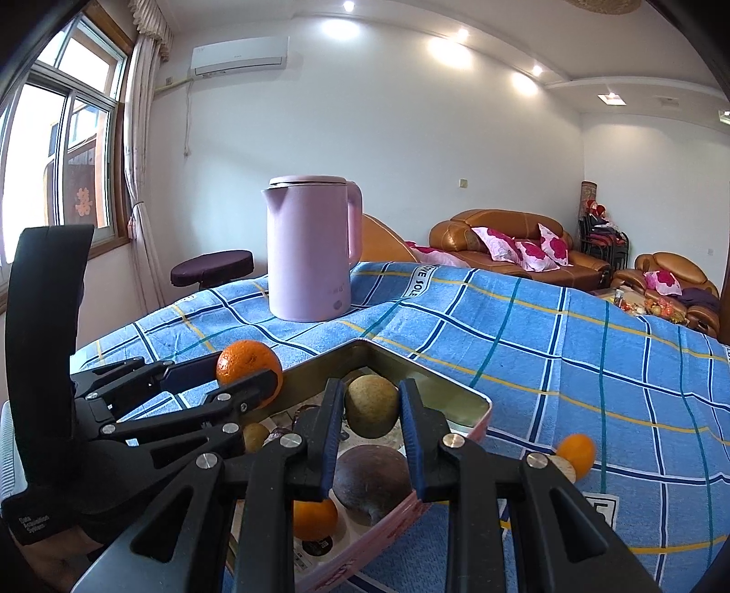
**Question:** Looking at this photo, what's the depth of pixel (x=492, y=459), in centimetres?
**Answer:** 6.8 centimetres.

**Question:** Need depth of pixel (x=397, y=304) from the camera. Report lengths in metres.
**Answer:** 0.415 metres.

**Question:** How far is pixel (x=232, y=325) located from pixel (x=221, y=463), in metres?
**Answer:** 0.367 metres.

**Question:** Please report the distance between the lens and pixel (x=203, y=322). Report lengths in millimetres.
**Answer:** 374 millimetres.

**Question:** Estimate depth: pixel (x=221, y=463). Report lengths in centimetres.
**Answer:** 6.4 centimetres.

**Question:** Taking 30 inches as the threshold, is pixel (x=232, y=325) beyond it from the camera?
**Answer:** No.

